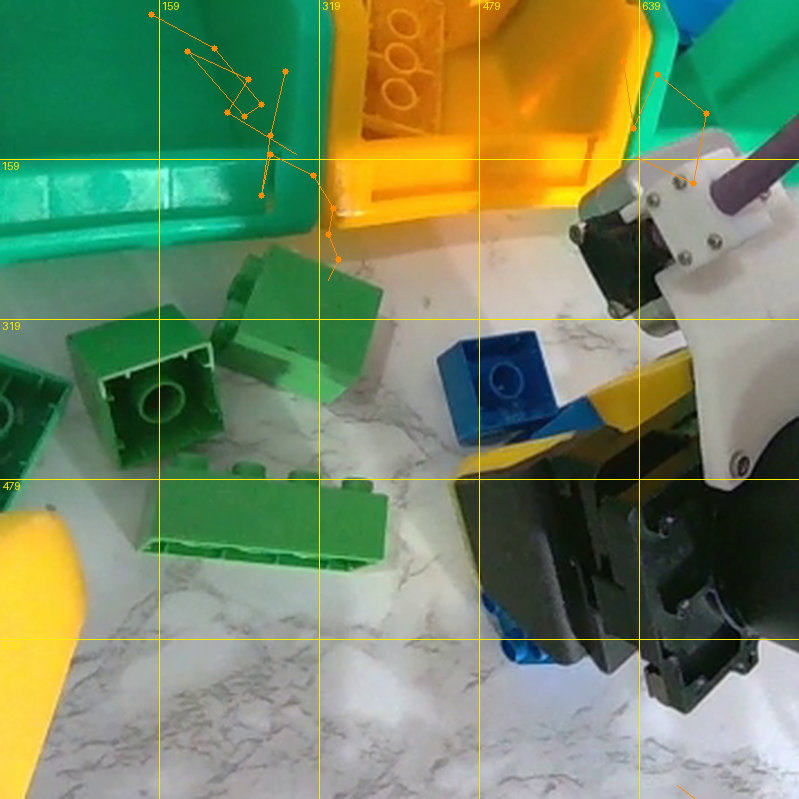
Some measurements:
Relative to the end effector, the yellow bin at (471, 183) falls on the left.
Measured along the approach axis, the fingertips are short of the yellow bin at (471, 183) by twenty-one centimetres.
